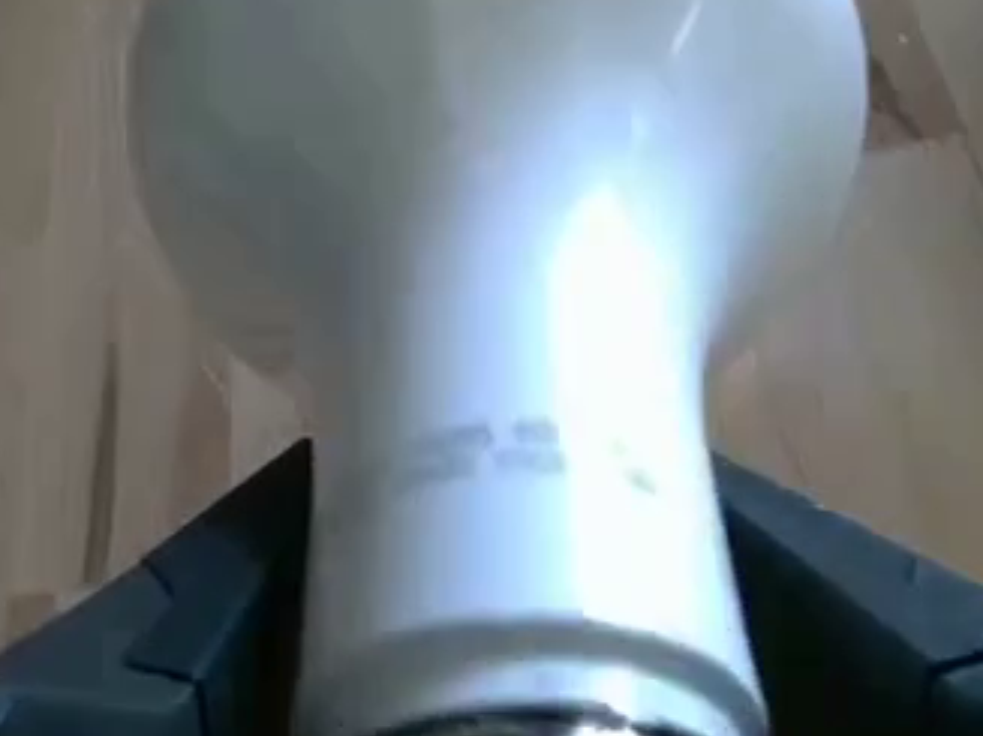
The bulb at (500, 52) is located 48mm from the end effector's fingertips.
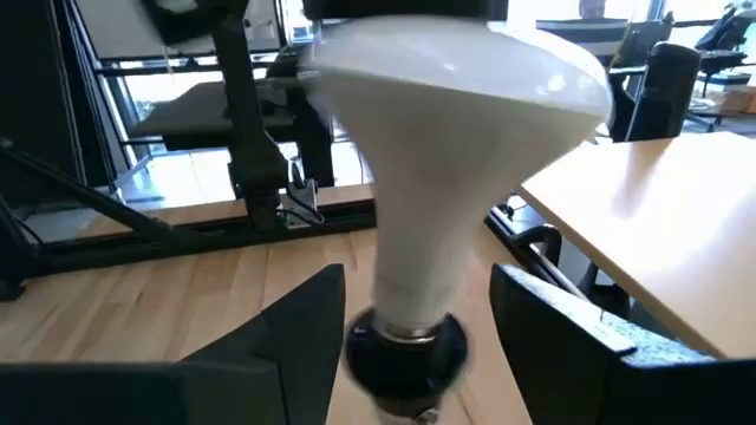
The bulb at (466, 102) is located 50mm from the end effector's fingertips.
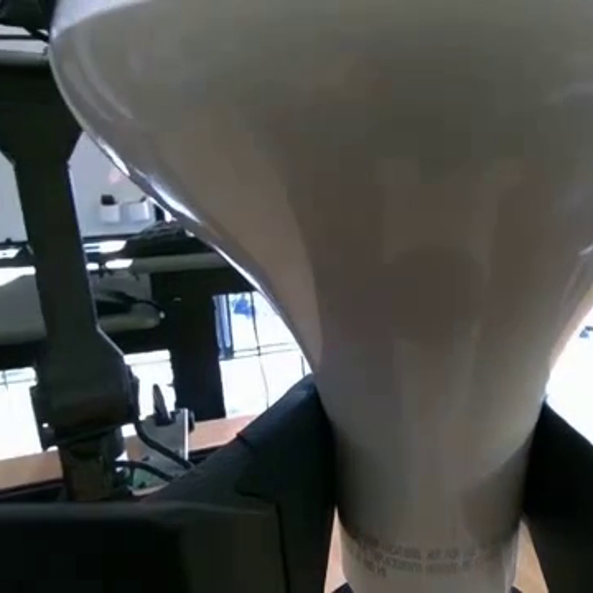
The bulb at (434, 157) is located 65mm from the end effector's fingertips.
